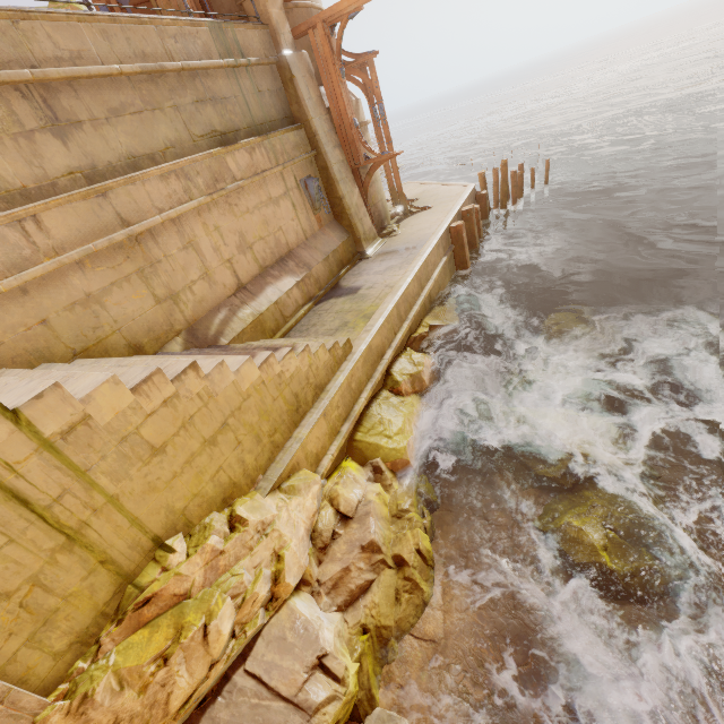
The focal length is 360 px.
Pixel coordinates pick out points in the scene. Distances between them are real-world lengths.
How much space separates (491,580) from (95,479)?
4526mm

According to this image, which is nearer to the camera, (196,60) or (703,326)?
(196,60)

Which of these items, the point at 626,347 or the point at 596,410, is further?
the point at 626,347

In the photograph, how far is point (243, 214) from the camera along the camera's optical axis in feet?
25.9

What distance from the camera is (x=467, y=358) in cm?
960

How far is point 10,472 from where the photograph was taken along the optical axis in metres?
2.64

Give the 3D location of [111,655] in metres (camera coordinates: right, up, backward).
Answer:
(-2.14, -2.50, -3.09)

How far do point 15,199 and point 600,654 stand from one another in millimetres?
8844

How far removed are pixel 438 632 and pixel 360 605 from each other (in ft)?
3.09

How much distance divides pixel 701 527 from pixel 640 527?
717 mm

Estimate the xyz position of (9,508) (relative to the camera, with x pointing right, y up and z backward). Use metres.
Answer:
(-2.57, -1.07, -2.64)

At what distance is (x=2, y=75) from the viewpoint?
4578 millimetres

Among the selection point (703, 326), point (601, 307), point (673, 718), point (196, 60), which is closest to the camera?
point (673, 718)

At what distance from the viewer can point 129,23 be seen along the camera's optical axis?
600 centimetres

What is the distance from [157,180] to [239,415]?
15.2 ft

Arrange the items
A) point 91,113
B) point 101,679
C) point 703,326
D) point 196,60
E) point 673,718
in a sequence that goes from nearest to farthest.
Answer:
point 101,679 → point 673,718 → point 91,113 → point 196,60 → point 703,326

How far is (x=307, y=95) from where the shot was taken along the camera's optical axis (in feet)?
30.8

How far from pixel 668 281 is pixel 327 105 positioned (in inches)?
415

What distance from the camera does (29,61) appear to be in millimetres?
4906

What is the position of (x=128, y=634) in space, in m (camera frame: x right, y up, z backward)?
(-2.07, -2.41, -3.21)

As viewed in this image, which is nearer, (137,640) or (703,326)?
(137,640)

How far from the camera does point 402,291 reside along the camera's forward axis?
8.30m

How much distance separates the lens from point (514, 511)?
5320 millimetres
